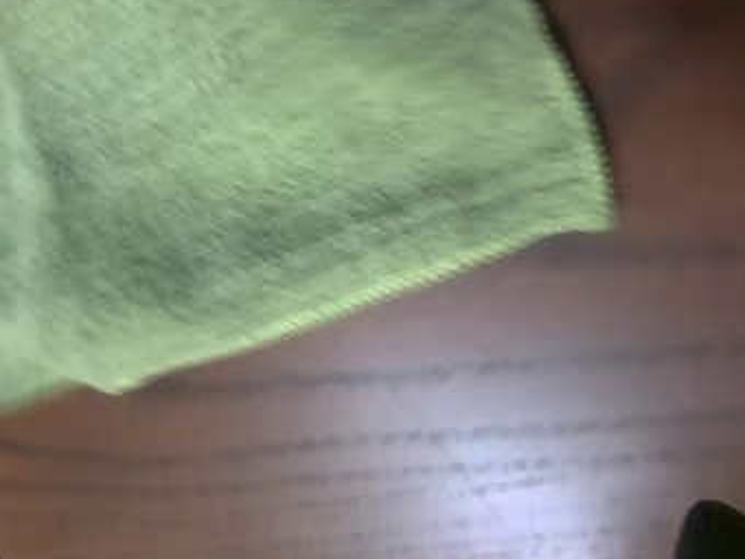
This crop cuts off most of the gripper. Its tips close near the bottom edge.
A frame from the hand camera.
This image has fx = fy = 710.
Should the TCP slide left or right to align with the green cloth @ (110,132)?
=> left
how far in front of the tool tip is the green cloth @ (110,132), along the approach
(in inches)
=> 5.8 inches
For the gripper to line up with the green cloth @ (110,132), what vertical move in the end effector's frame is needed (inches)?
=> up by 1.0 inches
